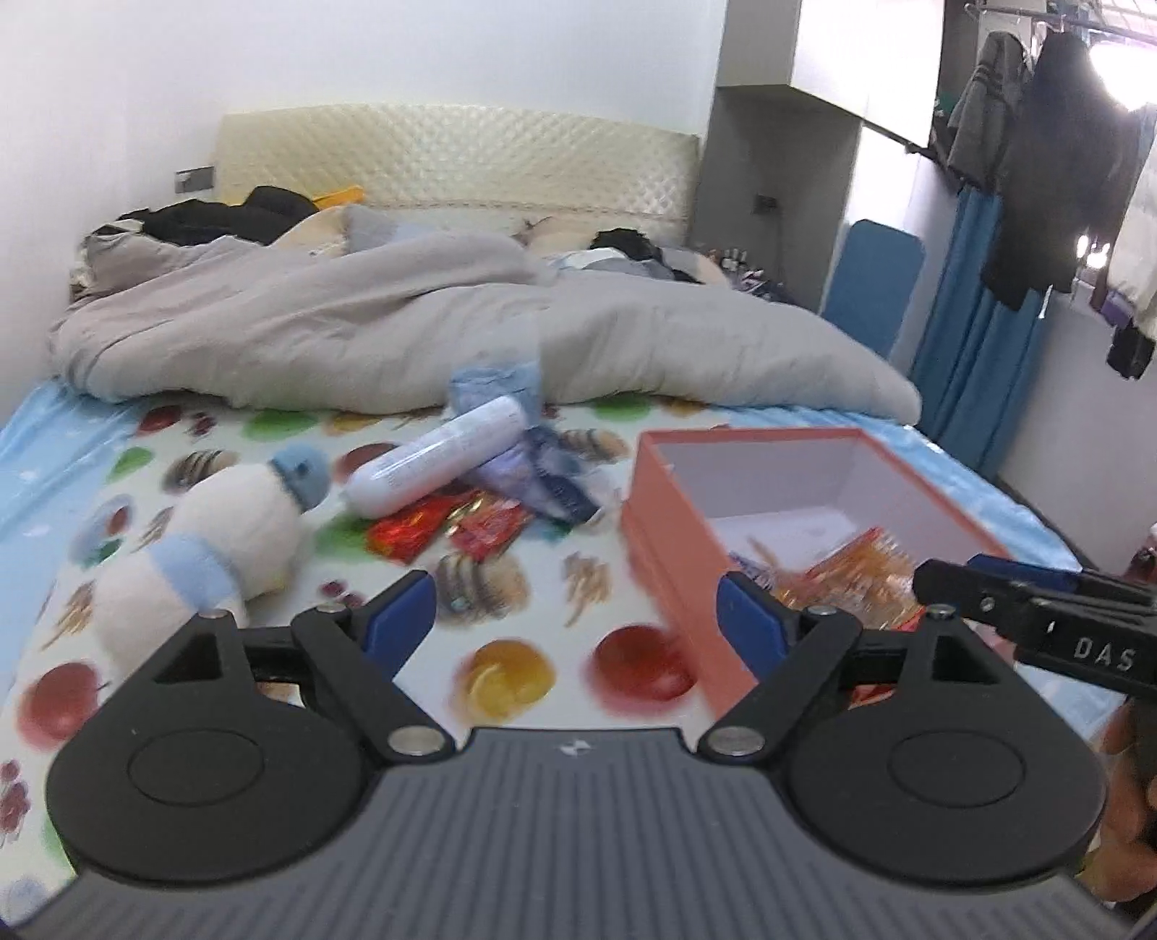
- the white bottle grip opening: 5.5 cm
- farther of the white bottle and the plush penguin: The white bottle
